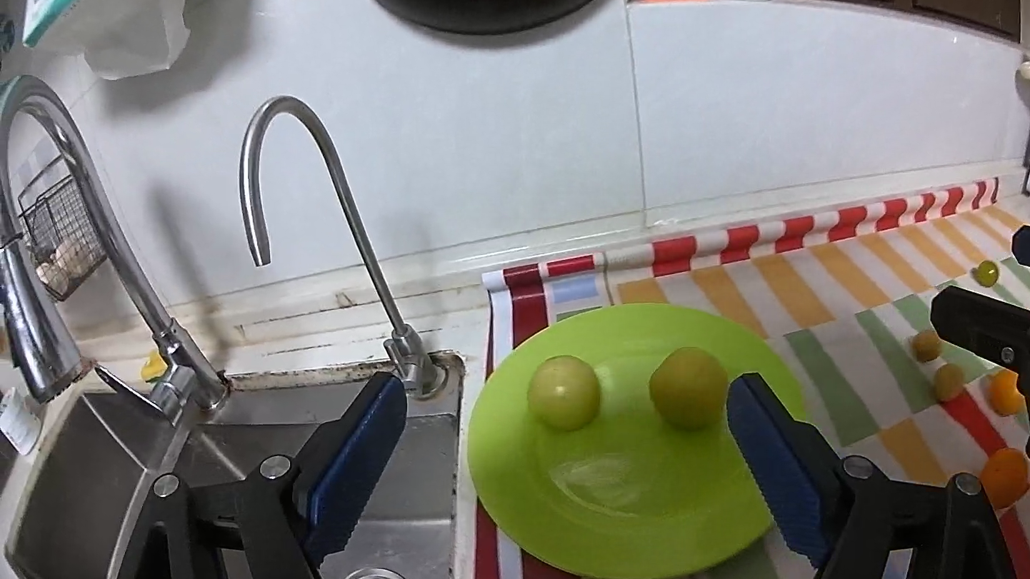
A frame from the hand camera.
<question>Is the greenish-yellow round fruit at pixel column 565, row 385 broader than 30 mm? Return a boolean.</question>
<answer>true</answer>
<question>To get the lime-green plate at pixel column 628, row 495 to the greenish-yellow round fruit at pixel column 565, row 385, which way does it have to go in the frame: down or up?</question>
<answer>up</answer>
